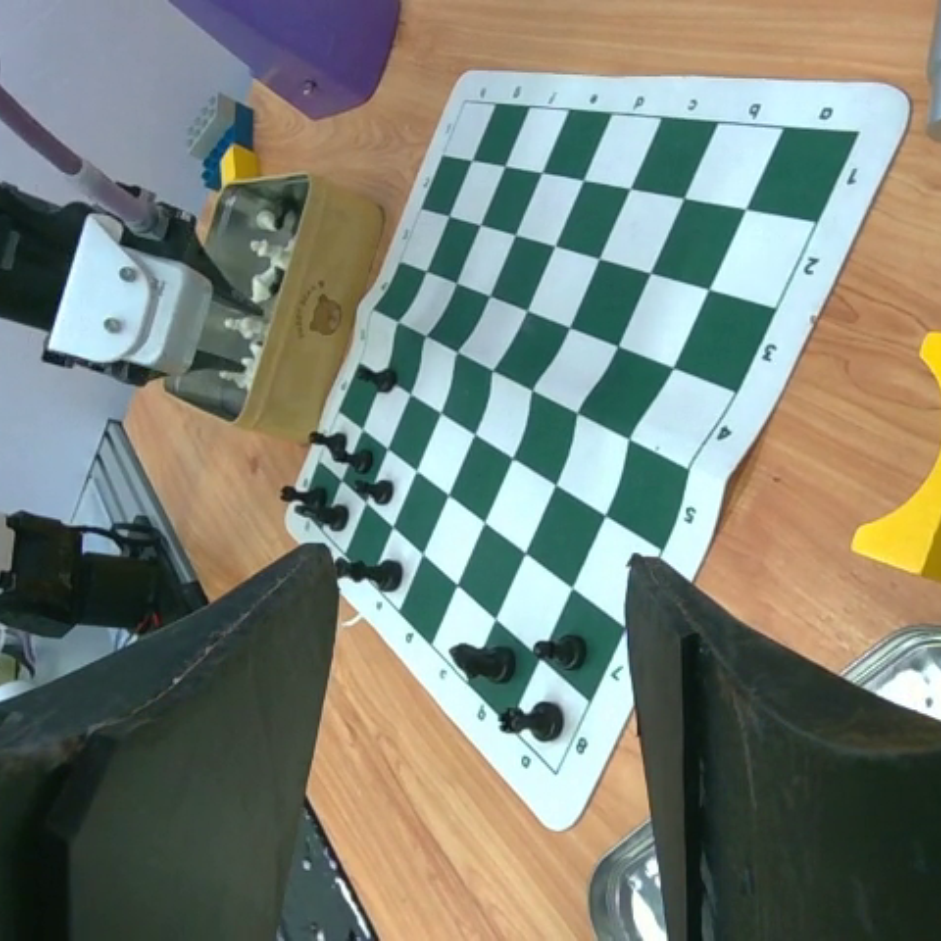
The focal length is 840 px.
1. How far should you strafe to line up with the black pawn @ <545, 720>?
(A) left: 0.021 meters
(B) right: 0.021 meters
B
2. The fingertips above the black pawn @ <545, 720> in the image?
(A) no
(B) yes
B
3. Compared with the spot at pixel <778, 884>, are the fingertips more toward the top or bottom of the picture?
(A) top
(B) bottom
A
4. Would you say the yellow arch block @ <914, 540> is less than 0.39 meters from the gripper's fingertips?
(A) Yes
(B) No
A
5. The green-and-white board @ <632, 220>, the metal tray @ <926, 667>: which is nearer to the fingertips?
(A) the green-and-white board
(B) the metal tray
B
